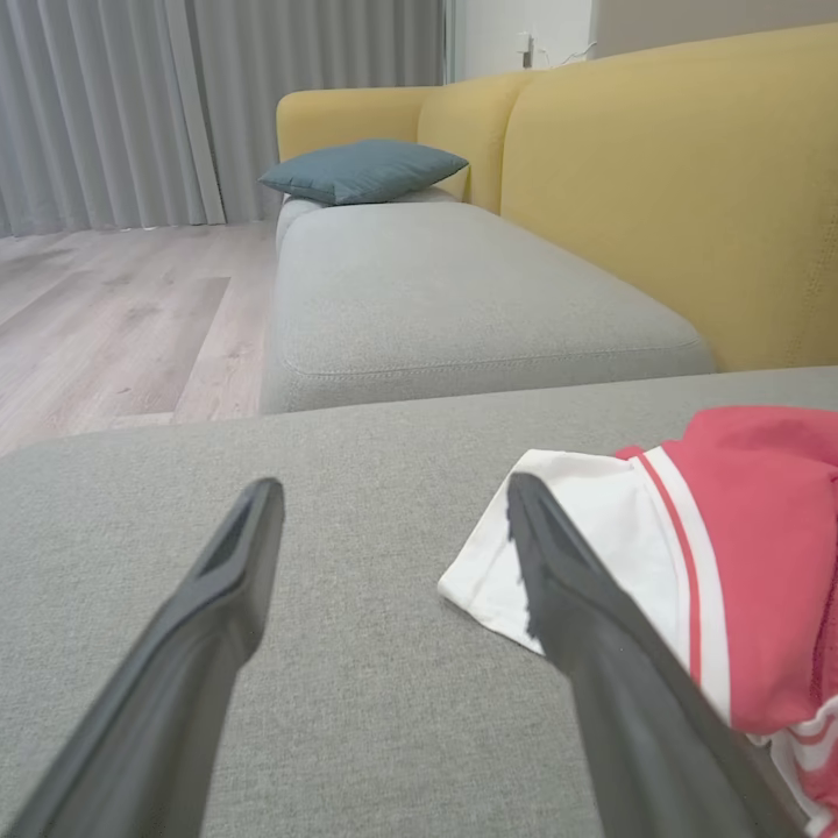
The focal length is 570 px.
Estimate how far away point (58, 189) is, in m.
3.335
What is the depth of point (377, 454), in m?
0.397
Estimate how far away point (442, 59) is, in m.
3.261
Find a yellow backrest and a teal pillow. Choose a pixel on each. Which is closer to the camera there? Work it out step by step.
Yellow backrest: pixel (797, 176), depth: about 60.7 cm
Teal pillow: pixel (374, 170), depth: about 162.4 cm
Compare the depths: 60.7 < 162.4
Closer to the camera: yellow backrest
